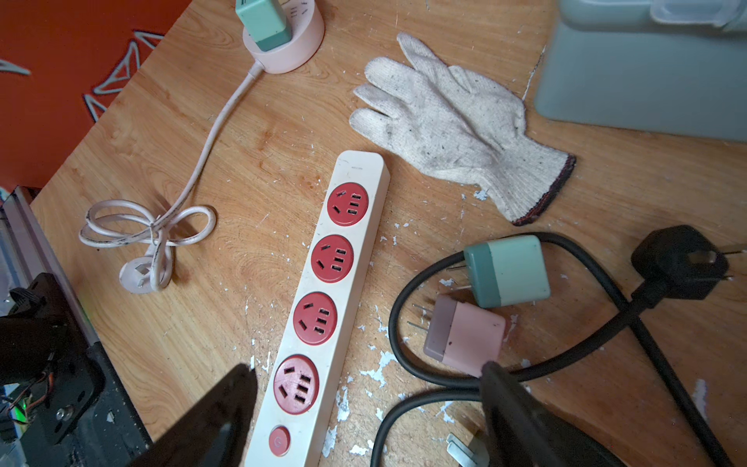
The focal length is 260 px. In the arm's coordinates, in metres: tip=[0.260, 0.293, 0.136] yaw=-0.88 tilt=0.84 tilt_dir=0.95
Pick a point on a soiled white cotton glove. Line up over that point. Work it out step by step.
Soiled white cotton glove: at (522, 171)
Where the gripper would land: (409, 350)
Gap right in the image ~ 0.099 m
Gap up in the image ~ 0.127 m
Image right, in the arm's axes = (cos(yaw), sin(yaw)) = (cos(-0.88), sin(-0.88)) = (0.637, -0.771)
Image up, in the arm's axes = (-sin(yaw), cos(yaw)) = (0.771, 0.637)
Move = gap right * image right + gap up * image up = 0.099 * (0.637, -0.771) + 0.127 * (0.771, 0.637) = (0.161, 0.005) m
New position = tip + move = (0.260, 0.293) + (0.161, 0.005) = (0.421, 0.298) m
Distance to move = sqrt(0.161**2 + 0.005**2) = 0.161 m
Lined up before moving (within 0.02 m)? 0.161 >= 0.02, so no
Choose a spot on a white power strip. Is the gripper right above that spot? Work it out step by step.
White power strip: at (289, 436)
Where the gripper would land: (409, 350)
Gap right in the image ~ -0.082 m
Gap up in the image ~ -0.053 m
Image right, in the arm's axes = (cos(yaw), sin(yaw)) = (cos(-0.88), sin(-0.88)) = (0.637, -0.771)
Image up, in the arm's axes = (-sin(yaw), cos(yaw)) = (0.771, 0.637)
Move = gap right * image right + gap up * image up = -0.082 * (0.637, -0.771) + (-0.053) * (0.771, 0.637) = (-0.093, 0.029) m
New position = tip + move = (0.260, 0.293) + (-0.093, 0.029) = (0.167, 0.322) m
Distance to move = sqrt((-0.093)**2 + 0.029**2) = 0.097 m
Lined up (within 0.02 m)? 0.097 >= 0.02, so no
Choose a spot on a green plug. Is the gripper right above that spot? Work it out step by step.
Green plug: at (507, 271)
Where the gripper would land: (409, 350)
Gap right in the image ~ 0.072 m
Gap up in the image ~ 0.049 m
Image right, in the arm's axes = (cos(yaw), sin(yaw)) = (cos(-0.88), sin(-0.88)) = (0.637, -0.771)
Image up, in the arm's axes = (-sin(yaw), cos(yaw)) = (0.771, 0.637)
Move = gap right * image right + gap up * image up = 0.072 * (0.637, -0.771) + 0.049 * (0.771, 0.637) = (0.084, -0.024) m
New position = tip + move = (0.260, 0.293) + (0.084, -0.024) = (0.344, 0.269) m
Distance to move = sqrt(0.084**2 + (-0.024)**2) = 0.087 m
Lined up (within 0.02 m)? 0.087 >= 0.02, so no
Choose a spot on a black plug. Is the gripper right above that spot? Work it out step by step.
Black plug: at (667, 248)
Where the gripper would land: (409, 350)
Gap right in the image ~ 0.163 m
Gap up in the image ~ 0.060 m
Image right, in the arm's axes = (cos(yaw), sin(yaw)) = (cos(-0.88), sin(-0.88)) = (0.637, -0.771)
Image up, in the arm's axes = (-sin(yaw), cos(yaw)) = (0.771, 0.637)
Move = gap right * image right + gap up * image up = 0.163 * (0.637, -0.771) + 0.060 * (0.771, 0.637) = (0.150, -0.087) m
New position = tip + move = (0.260, 0.293) + (0.150, -0.087) = (0.410, 0.206) m
Distance to move = sqrt(0.150**2 + (-0.087)**2) = 0.173 m
Lined up (within 0.02 m)? 0.173 >= 0.02, so no
